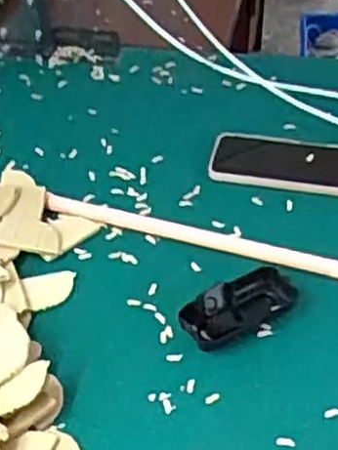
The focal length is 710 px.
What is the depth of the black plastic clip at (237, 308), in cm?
66.1
